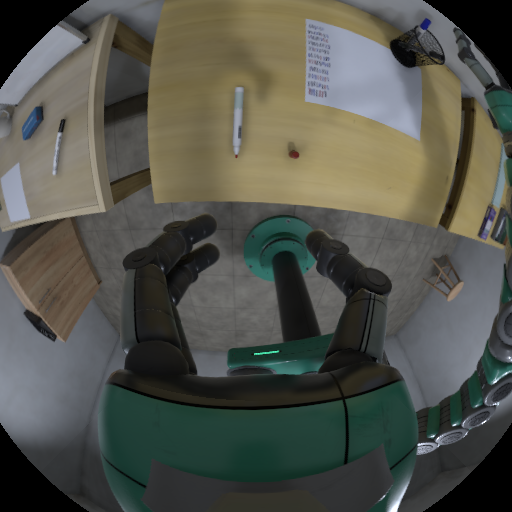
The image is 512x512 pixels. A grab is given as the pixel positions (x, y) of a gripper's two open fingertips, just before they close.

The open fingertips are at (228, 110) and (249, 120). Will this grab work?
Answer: Yes

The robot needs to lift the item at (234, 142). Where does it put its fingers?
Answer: [[228, 122], [249, 122]]

